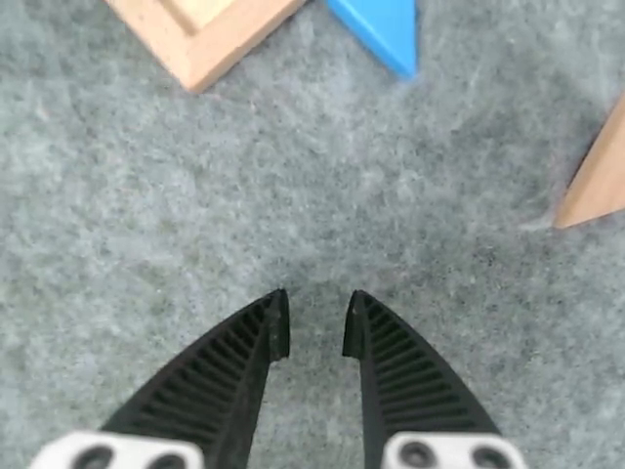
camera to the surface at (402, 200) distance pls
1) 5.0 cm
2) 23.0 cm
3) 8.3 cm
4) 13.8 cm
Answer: 4
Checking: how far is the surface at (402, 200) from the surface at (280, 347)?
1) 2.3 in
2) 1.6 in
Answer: 1
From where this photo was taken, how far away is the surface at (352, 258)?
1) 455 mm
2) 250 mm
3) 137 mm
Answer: 3
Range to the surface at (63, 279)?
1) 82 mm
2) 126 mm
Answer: 2
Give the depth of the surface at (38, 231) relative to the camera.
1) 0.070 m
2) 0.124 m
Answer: 2
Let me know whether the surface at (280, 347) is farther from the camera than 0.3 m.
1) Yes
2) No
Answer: 2
